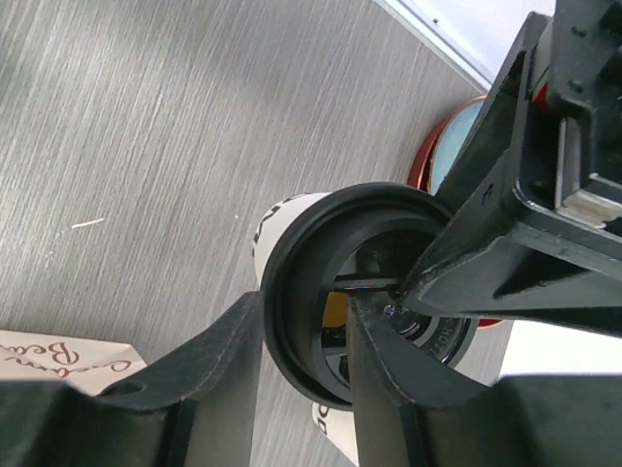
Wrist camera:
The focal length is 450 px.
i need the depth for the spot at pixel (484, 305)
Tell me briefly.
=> The spot at pixel (484, 305) is at a depth of 5.6in.
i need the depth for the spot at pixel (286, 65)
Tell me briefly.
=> The spot at pixel (286, 65) is at a depth of 17.1in.
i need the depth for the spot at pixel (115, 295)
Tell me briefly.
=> The spot at pixel (115, 295) is at a depth of 14.4in.
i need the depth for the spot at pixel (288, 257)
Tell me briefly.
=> The spot at pixel (288, 257) is at a depth of 6.2in.
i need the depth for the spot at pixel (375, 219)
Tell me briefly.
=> The spot at pixel (375, 219) is at a depth of 6.0in.
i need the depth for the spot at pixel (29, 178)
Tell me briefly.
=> The spot at pixel (29, 178) is at a depth of 12.9in.
